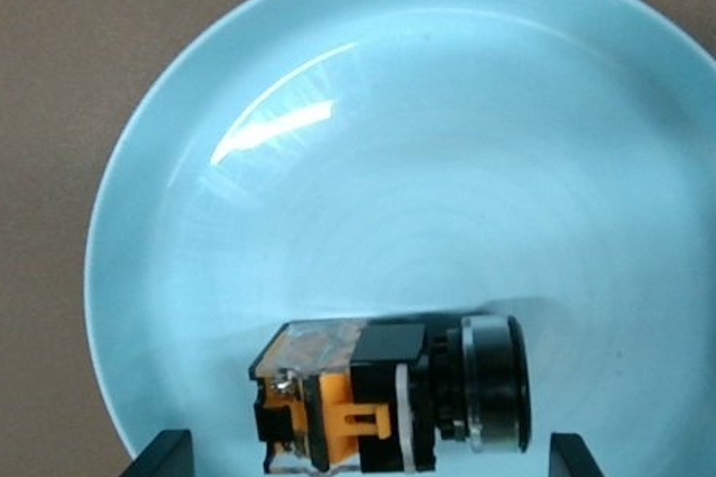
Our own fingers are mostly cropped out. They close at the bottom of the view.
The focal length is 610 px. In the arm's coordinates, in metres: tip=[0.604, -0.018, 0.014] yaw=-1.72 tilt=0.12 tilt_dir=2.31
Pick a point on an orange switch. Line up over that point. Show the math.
Orange switch: at (390, 404)
Spot straight below the gripper: (378, 436)
Error right in the image ~ 0.008 m
Error up in the image ~ 0.027 m
Image right, in the arm's axes = (cos(yaw), sin(yaw)) = (cos(-1.72), sin(-1.72)) = (-0.149, -0.989)
Image up, in the arm's axes = (-sin(yaw), cos(yaw)) = (0.989, -0.149)
Move = error right * image right + error up * image up = 0.008 * (-0.149, -0.989) + 0.027 * (0.989, -0.149) = (0.026, -0.012) m
Target = tip + move = (0.604, -0.018) + (0.026, -0.012) = (0.630, -0.030) m
Length of the move = sqrt(0.026**2 + (-0.012)**2) = 0.029 m
Lined up already (within 0.02 m)? 0.029 >= 0.02, so no
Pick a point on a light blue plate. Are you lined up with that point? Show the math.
Light blue plate: at (453, 136)
Spot straight below the gripper: (378, 436)
Error right in the image ~ 0.022 m
Error up in the image ~ 0.088 m
Image right, in the arm's axes = (cos(yaw), sin(yaw)) = (cos(-1.72), sin(-1.72)) = (-0.149, -0.989)
Image up, in the arm's axes = (-sin(yaw), cos(yaw)) = (0.989, -0.149)
Move = error right * image right + error up * image up = 0.022 * (-0.149, -0.989) + 0.088 * (0.989, -0.149) = (0.084, -0.035) m
Target = tip + move = (0.604, -0.018) + (0.084, -0.035) = (0.688, -0.053) m
Length of the move = sqrt(0.084**2 + (-0.035)**2) = 0.091 m
Lined up (within 0.02 m)? 0.091 >= 0.02, so no
